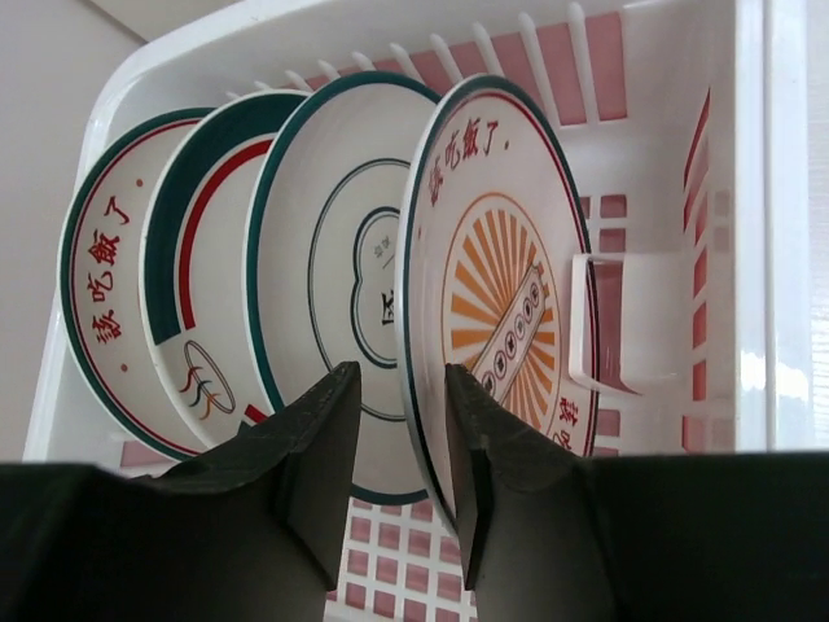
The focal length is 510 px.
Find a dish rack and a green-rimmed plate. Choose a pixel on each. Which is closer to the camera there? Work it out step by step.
Dish rack: pixel (671, 100), depth: about 22.8 cm
Green-rimmed plate: pixel (101, 227), depth: about 20.6 cm
Compare the depths: 20.6 < 22.8
Answer: green-rimmed plate
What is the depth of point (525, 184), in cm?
20.7
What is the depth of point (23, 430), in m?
0.391
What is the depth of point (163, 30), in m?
0.431
